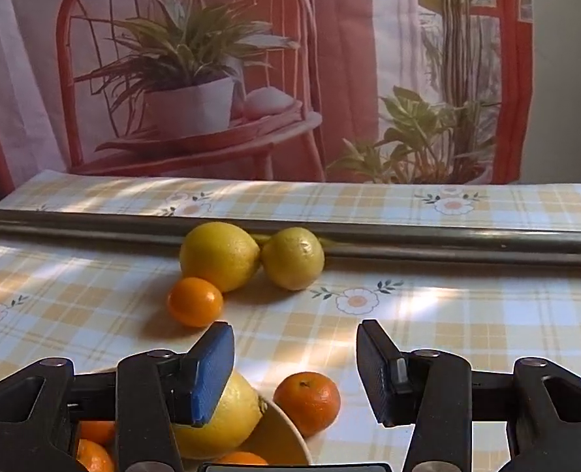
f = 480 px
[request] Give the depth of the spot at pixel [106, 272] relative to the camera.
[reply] around 426 millimeters
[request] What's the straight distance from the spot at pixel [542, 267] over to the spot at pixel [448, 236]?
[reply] around 83 millimeters
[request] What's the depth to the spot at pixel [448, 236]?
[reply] around 368 millimeters
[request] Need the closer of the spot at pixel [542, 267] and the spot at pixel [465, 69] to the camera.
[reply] the spot at pixel [542, 267]
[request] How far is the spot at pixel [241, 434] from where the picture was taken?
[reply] around 233 millimeters
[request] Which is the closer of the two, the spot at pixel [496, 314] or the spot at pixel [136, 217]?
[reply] the spot at pixel [496, 314]
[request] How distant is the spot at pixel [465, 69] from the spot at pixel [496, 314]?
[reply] around 685 millimeters
